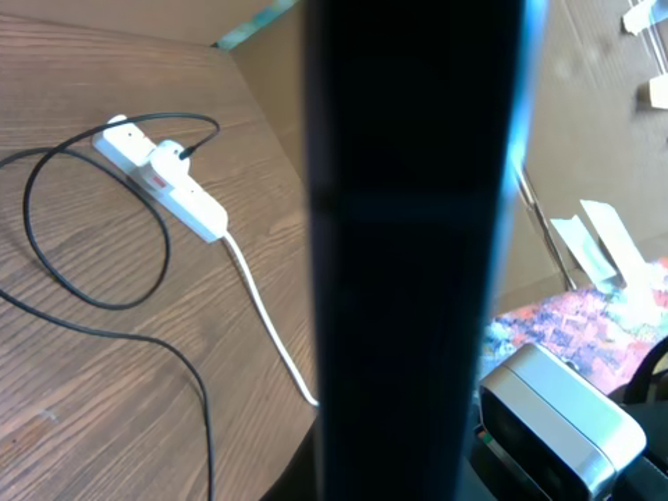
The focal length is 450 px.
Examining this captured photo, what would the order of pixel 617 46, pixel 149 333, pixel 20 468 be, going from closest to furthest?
pixel 20 468 < pixel 149 333 < pixel 617 46

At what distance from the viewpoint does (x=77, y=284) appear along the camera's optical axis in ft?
1.551

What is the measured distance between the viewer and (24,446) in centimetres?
37.6

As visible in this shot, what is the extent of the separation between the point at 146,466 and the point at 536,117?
2.873 feet

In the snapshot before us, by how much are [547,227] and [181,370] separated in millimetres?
783

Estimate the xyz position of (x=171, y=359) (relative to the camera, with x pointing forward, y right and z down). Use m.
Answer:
(0.534, -0.186, 0.126)

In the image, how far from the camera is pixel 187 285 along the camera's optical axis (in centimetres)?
60.4

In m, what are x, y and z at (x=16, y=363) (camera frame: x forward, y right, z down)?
(0.395, -0.267, 0.096)

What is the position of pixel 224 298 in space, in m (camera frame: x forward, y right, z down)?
(0.659, -0.155, 0.069)

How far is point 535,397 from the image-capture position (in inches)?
4.99

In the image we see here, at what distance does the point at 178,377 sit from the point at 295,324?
0.912 feet

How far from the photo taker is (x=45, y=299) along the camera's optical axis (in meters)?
0.439

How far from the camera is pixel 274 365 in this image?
694 millimetres

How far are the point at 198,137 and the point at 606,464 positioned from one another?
759mm

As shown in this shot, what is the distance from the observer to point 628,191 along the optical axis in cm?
88.2

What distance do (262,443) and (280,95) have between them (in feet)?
2.371

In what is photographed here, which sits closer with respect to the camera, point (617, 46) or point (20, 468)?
point (20, 468)

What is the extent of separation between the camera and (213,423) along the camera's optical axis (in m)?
0.547

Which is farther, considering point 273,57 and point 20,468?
point 273,57

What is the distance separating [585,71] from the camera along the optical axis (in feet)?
2.744

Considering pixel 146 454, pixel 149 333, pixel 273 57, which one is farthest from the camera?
pixel 273 57

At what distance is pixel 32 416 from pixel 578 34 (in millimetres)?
995

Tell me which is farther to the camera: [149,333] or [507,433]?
[149,333]
